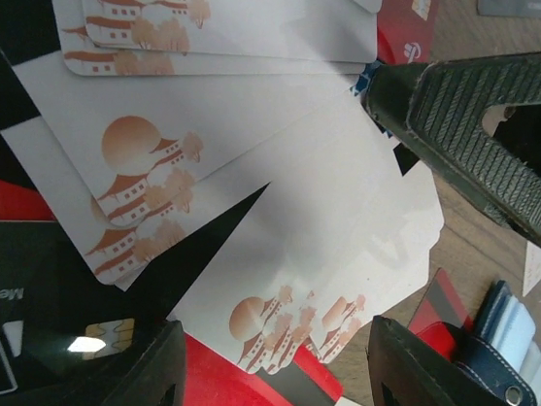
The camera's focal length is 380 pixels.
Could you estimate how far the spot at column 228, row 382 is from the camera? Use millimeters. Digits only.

110

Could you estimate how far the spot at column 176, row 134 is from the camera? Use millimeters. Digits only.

89

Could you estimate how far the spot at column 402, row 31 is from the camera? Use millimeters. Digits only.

137

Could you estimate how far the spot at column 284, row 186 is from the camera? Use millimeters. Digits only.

111

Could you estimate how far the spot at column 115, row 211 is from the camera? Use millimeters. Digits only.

82

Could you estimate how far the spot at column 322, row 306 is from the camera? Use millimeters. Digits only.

131

